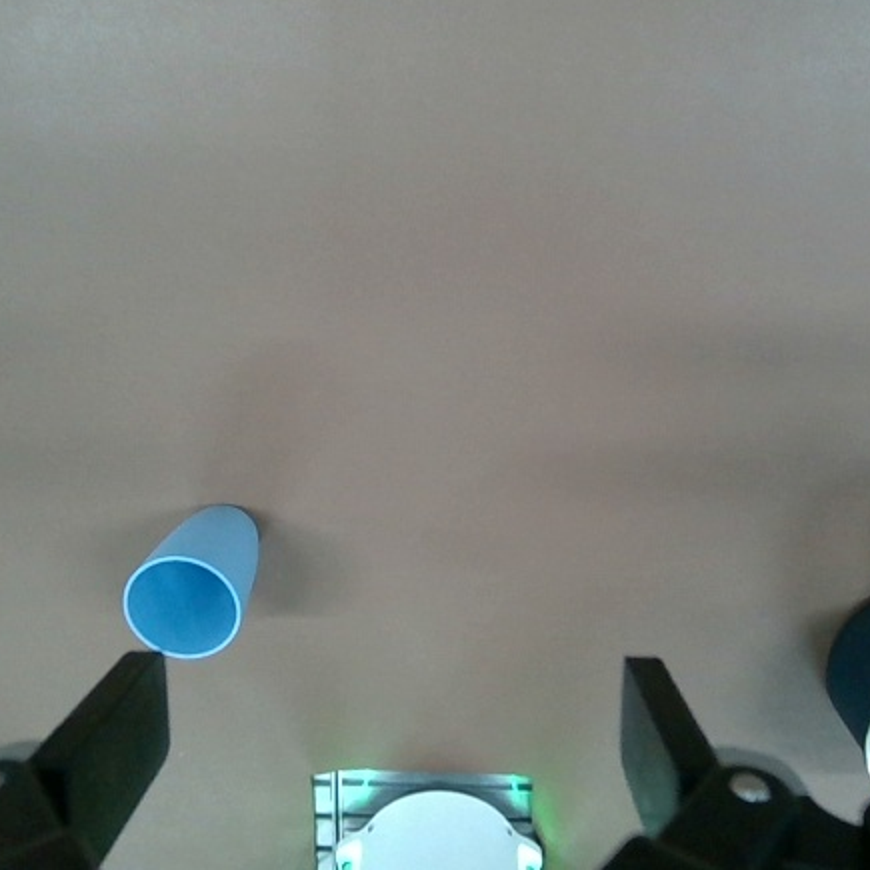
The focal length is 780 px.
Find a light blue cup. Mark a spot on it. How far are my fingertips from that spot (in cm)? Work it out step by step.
Where the fingertips would meet: pixel (402, 674), depth ~ 16.4 cm
Light blue cup: pixel (189, 595), depth ~ 56.5 cm
Ahead = object depth - fingertip depth = 56.5 - 16.4 = 40.1 cm
Right of the fingertips ~ -18.2 cm
Down from the fingertips ~ 8.8 cm
Straight-line distance = sqrt(ahead**2 + right**2 + down**2) = sqrt(40.1**2 + (-18.2)**2 + 8.8**2) = 44.9 cm
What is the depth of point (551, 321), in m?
0.556
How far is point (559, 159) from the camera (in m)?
0.521
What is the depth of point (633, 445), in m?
0.586
